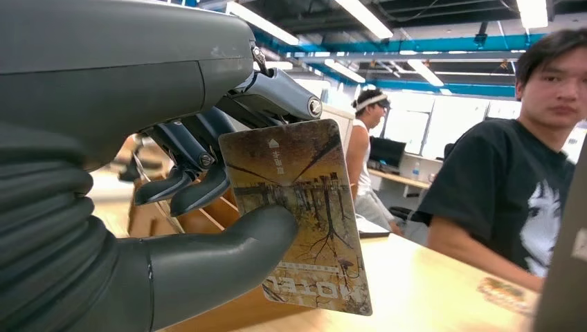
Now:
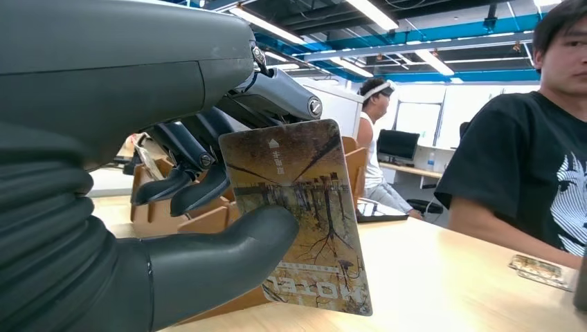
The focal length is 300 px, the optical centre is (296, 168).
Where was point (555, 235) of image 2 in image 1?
[523, 258]
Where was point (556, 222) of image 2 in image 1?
[525, 245]
